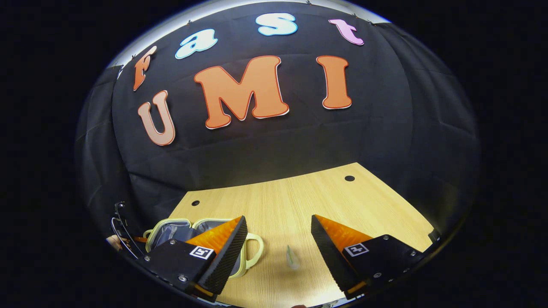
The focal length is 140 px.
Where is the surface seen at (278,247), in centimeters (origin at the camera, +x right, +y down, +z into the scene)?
(1.1, 31.1, 34.1)

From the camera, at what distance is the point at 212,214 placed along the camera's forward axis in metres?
0.532

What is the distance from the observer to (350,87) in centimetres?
48.5

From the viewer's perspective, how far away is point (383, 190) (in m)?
0.459

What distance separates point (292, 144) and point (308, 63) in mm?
428

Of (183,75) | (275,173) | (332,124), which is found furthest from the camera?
(275,173)

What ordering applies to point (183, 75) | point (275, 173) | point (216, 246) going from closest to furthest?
1. point (216, 246)
2. point (183, 75)
3. point (275, 173)

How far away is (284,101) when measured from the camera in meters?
0.511

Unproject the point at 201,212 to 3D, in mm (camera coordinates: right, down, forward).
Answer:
(-350, 294, 542)

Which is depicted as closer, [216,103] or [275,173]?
[216,103]

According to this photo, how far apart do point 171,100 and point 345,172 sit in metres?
0.950

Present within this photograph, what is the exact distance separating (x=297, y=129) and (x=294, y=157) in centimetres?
15.8

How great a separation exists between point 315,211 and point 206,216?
46.9cm

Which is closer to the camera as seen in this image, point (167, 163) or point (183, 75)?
point (183, 75)

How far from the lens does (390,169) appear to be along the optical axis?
678 millimetres

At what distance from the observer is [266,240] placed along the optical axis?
1.235 feet

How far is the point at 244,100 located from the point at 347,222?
24.99 inches

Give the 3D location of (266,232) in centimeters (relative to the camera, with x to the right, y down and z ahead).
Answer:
(-2.7, 29.2, 40.9)

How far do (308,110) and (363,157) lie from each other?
1.592ft

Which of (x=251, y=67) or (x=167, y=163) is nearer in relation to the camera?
(x=251, y=67)

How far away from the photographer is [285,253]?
0.315 metres

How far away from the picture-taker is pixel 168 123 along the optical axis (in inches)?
18.88

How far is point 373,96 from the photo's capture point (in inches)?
19.94
